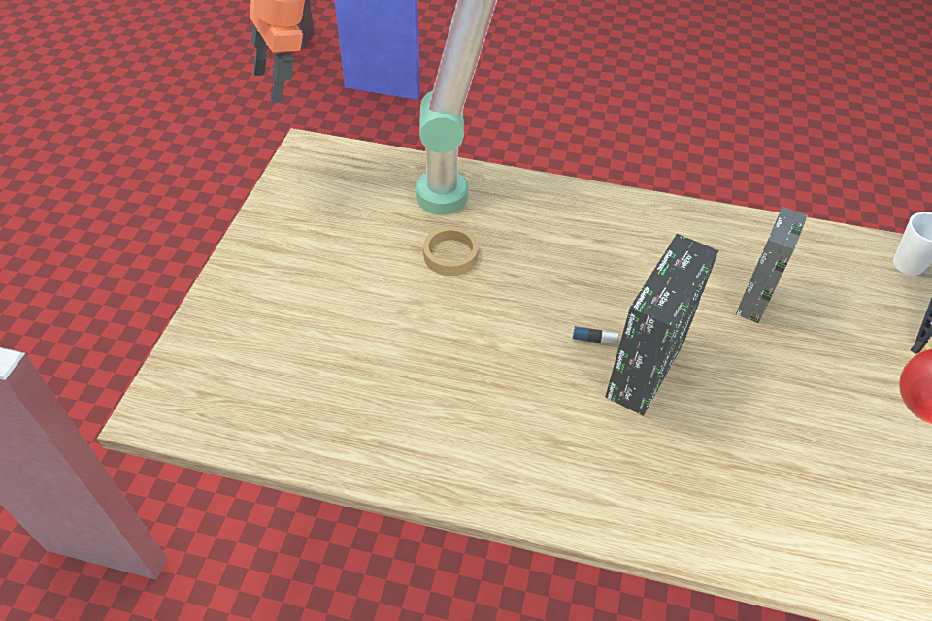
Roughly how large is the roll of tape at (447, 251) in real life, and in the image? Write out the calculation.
Real span ≈ 9.8 cm
Endpoints: (423, 251), (477, 251)
Apparent span = 477 - 423 = 54 px
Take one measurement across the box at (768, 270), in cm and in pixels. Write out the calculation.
Real span ≈ 18.9 cm
Endpoints: (748, 319), (795, 211)
Apparent span = sqrt((795 - 748)^2 + (319 - 211)^2) = 118 px
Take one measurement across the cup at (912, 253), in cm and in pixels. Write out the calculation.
Real span ≈ 10.1 cm
Endpoints: (912, 215), (912, 275)
Apparent span = 275 - 215 = 60 px
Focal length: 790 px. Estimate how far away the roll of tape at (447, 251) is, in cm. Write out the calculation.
Distance = focal length * real span / apparent span = 790 * 9.8 / 54 = 143.4 cm
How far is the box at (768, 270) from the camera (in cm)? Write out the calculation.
Distance = focal length * real span / apparent span = 790 * 18.9 / 118 = 126.5 cm
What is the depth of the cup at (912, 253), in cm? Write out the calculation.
Distance = focal length * real span / apparent span = 790 * 10.1 / 60 = 133.0 cm
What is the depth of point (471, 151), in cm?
300.1
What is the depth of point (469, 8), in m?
1.147
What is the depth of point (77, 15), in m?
3.568
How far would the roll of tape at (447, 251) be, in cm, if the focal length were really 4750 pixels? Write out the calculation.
Distance = focal length * real span / apparent span = 4750 * 9.8 / 54 = 862.0 cm
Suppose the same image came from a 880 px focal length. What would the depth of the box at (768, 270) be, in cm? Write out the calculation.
Distance = focal length * real span / apparent span = 880 * 18.9 / 118 = 140.9 cm
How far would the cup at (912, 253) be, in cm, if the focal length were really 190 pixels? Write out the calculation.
Distance = focal length * real span / apparent span = 190 * 10.1 / 60 = 32.0 cm
